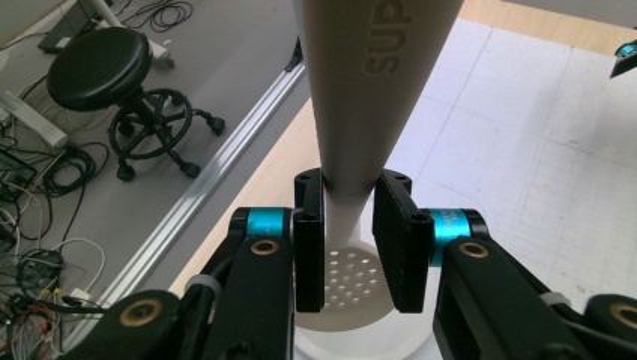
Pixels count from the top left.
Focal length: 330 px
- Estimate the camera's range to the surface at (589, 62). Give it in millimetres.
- Its depth is about 501 millimetres.
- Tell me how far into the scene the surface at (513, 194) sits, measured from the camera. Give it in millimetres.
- Roughly 418 millimetres from the viewpoint.
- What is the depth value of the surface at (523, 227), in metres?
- The camera is 0.397 metres from the surface at (523, 227).
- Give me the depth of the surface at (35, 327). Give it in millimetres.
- 1034 millimetres from the camera.
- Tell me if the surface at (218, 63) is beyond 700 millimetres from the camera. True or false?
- True.
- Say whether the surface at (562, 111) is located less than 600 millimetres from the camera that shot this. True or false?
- True.
